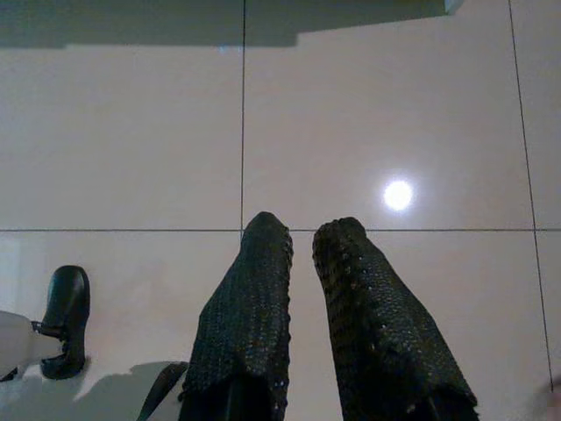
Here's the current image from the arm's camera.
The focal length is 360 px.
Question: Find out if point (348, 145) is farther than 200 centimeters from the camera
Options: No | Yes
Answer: No

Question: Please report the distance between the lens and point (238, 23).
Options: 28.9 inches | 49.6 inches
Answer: 28.9 inches

